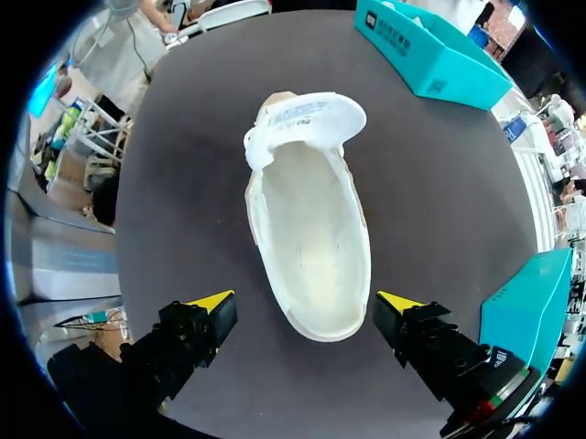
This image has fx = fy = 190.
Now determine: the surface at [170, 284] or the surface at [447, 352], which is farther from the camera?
surface at [170, 284]
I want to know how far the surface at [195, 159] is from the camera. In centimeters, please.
25.8
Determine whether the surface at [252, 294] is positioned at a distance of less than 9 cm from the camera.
no
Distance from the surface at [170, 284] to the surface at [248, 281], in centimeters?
13.2
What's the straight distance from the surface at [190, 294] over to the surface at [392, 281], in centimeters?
27.5
